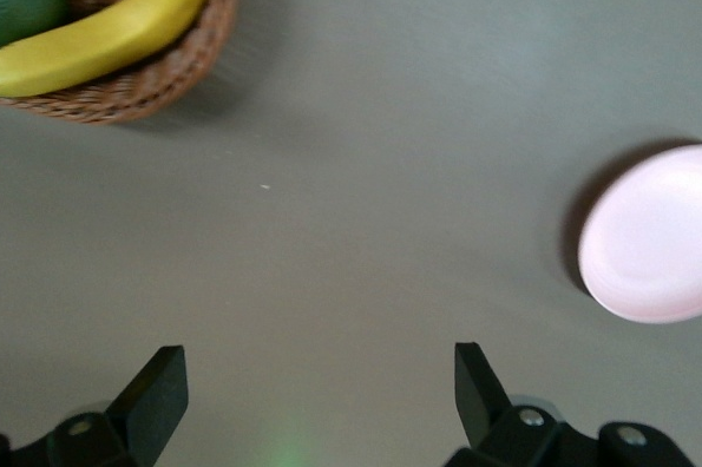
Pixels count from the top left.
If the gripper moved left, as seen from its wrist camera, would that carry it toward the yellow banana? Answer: yes
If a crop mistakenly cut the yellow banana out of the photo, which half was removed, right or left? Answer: left
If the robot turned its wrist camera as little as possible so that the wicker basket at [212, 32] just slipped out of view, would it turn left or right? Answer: right
